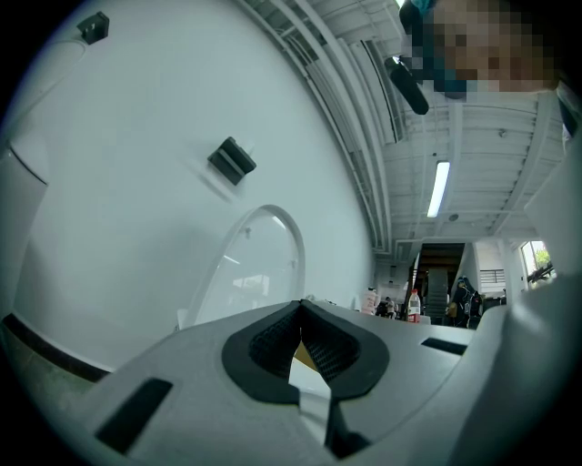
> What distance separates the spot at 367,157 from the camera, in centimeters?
Around 161.2 cm.
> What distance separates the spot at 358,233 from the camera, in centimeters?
Around 217.0 cm.
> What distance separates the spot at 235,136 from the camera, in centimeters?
Around 57.0 cm.
